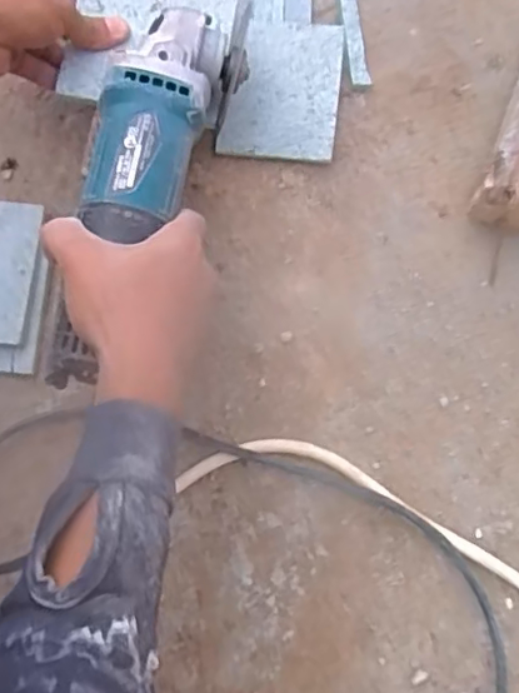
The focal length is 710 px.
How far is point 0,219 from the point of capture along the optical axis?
1.664ft

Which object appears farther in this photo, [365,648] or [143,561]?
[365,648]

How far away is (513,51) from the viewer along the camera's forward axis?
1.772 ft

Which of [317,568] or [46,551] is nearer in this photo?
[46,551]

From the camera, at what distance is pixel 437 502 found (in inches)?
19.26

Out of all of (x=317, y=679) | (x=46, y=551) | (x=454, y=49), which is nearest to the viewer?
(x=46, y=551)

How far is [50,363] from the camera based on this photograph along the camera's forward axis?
39.6cm

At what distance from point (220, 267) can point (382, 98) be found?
185mm

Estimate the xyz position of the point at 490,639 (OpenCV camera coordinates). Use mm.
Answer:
(149, 186, 462)

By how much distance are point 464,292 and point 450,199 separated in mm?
73

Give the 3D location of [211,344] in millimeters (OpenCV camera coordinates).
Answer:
(-33, -3, 509)

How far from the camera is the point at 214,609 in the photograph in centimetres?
48.8

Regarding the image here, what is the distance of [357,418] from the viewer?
0.496 metres

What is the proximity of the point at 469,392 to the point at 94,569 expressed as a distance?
30.2cm

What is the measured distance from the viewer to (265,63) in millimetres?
512

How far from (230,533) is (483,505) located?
0.570 ft

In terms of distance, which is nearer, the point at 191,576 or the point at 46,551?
the point at 46,551

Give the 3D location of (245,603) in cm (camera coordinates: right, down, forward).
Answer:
(-0.8, 16.9, 48.7)

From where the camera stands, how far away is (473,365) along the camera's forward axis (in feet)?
1.634

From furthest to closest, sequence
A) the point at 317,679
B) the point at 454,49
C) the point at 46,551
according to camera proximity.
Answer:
the point at 454,49 > the point at 317,679 > the point at 46,551

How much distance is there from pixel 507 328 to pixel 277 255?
6.88 inches

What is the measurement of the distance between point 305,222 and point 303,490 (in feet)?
0.634

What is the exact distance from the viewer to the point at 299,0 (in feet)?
1.731
